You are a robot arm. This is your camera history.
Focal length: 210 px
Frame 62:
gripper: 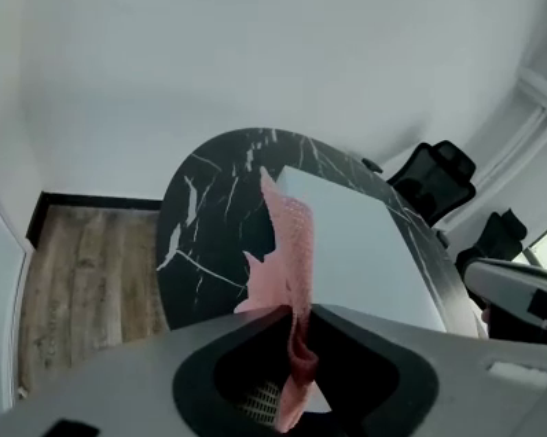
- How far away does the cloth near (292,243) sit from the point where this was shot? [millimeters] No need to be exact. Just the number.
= 98
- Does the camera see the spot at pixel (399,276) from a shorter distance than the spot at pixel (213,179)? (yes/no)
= yes
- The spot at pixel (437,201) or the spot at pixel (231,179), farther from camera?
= spot at pixel (437,201)
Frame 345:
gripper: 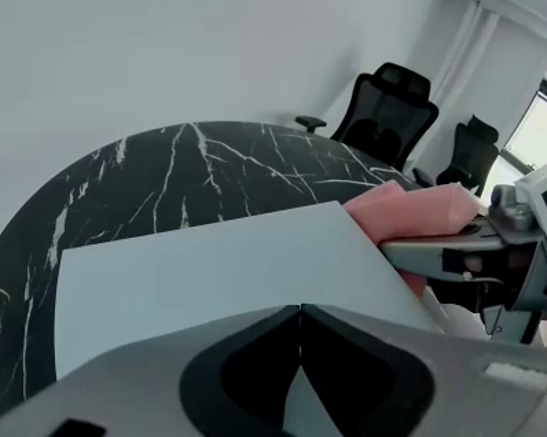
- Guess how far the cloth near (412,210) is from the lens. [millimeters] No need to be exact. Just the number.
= 155
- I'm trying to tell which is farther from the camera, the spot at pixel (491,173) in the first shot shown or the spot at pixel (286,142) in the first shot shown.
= spot at pixel (491,173) in the first shot shown
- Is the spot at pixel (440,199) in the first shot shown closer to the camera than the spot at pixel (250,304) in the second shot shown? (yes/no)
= no
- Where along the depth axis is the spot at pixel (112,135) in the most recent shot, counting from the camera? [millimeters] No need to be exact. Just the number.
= 504
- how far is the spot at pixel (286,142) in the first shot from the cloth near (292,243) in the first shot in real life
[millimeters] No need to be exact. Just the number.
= 493
